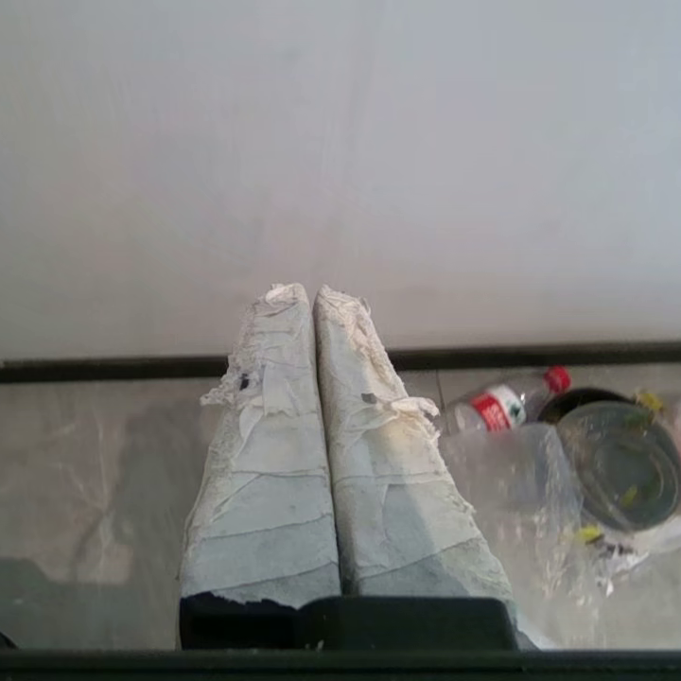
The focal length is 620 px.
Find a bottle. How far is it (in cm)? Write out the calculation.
Pixel: (500, 405)
Opposite edges: (455, 426), (569, 378)
Apparent span = √((569 − 455)² + (426 − 378)²) = 124 px
Physical span ≈ 16.0 cm
Depth = focal length × physical span / apparent span = 620 × 16.0 / 124 = 80.0 cm
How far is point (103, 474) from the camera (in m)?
0.761
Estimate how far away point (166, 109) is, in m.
0.479
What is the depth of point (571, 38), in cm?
44.2
